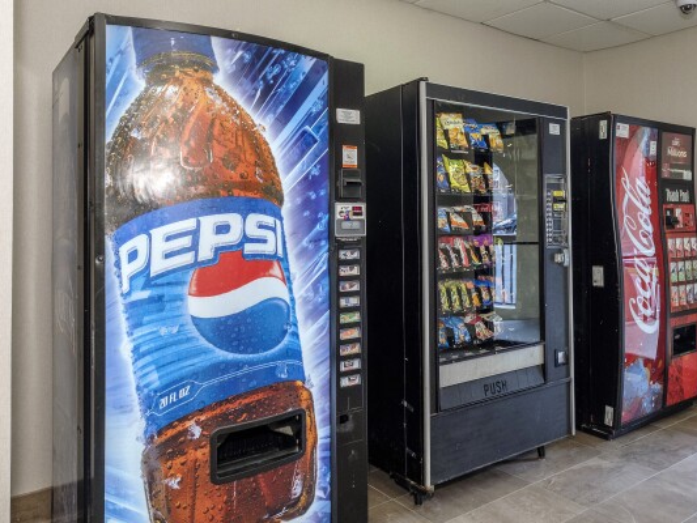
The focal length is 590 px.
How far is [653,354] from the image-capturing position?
3.46 meters

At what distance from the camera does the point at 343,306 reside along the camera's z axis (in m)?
2.12

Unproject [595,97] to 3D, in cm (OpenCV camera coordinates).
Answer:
(194, -129, 454)

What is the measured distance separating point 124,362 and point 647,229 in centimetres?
301

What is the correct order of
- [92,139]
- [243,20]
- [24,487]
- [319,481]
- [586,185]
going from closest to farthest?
[92,139] < [319,481] < [24,487] < [243,20] < [586,185]

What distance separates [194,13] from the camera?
8.91ft

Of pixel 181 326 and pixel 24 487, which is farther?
pixel 24 487

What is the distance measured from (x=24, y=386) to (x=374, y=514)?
1.54m

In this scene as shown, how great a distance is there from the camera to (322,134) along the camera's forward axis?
2.03 meters

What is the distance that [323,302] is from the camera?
2.05 m

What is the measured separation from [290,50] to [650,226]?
2.54 metres

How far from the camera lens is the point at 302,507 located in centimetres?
201

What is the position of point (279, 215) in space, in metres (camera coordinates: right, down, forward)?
(-0.23, -0.15, 1.92)

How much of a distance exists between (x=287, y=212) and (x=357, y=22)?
1.76m

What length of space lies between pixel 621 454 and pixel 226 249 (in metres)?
2.50

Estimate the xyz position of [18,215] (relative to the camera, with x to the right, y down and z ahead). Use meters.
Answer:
(-1.31, -0.19, 2.38)

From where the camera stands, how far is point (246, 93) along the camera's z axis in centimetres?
185

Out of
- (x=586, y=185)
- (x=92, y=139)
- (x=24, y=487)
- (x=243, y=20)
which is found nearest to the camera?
(x=92, y=139)

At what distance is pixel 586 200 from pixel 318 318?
212cm

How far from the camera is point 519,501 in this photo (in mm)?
2613

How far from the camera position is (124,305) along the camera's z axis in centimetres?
170

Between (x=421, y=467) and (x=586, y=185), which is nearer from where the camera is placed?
(x=421, y=467)

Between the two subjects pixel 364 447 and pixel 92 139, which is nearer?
pixel 92 139
